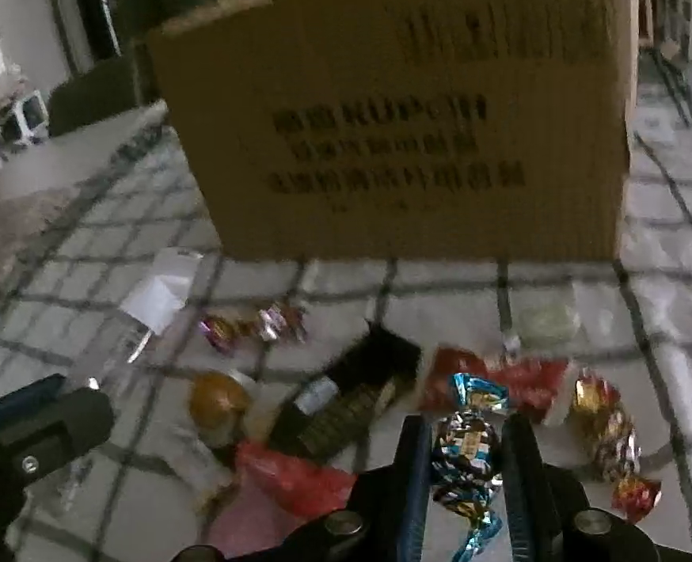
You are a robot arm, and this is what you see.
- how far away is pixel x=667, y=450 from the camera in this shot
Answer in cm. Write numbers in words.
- thirteen centimetres
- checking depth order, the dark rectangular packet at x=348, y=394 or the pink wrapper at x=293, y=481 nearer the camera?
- the pink wrapper
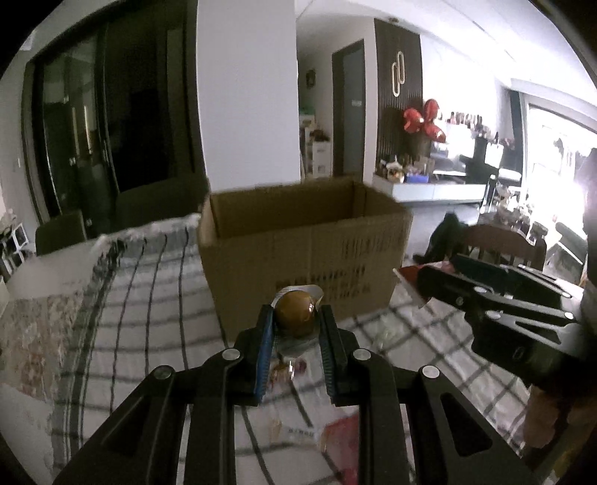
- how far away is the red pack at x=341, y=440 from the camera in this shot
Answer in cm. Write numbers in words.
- seventeen centimetres
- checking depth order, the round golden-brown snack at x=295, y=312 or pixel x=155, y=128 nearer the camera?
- the round golden-brown snack at x=295, y=312
